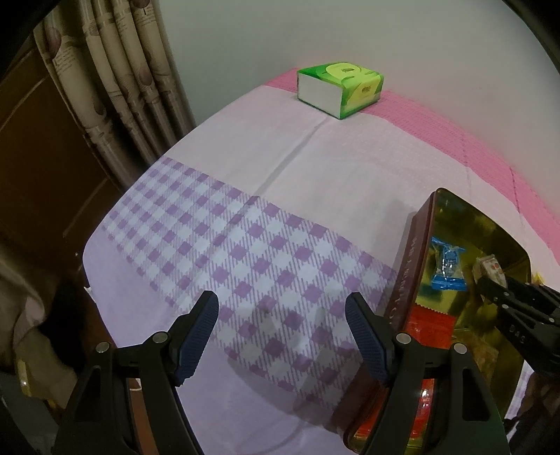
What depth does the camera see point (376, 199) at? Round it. 22 centimetres
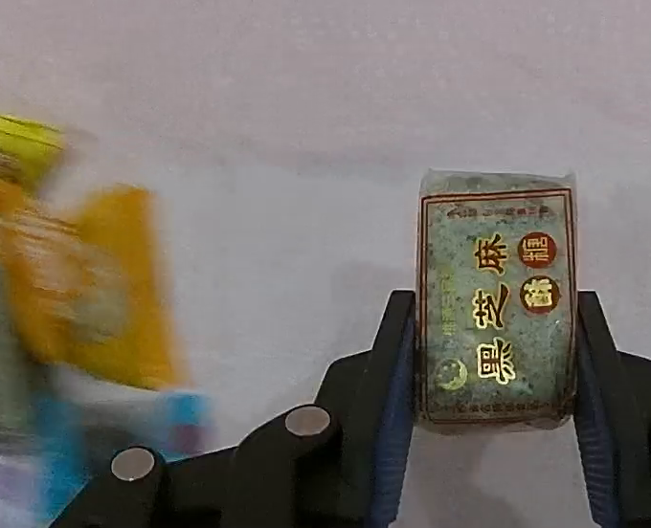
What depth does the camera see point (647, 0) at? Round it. 19 centimetres
